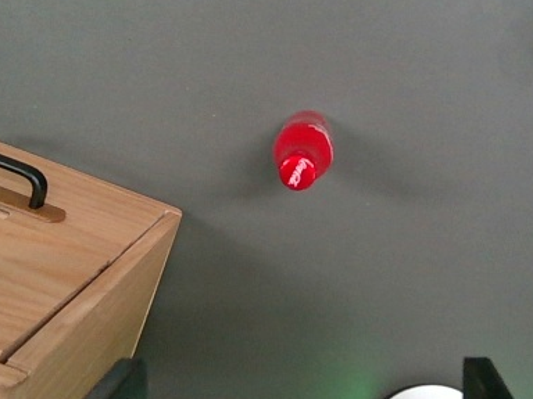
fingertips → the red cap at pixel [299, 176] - 244 millimeters
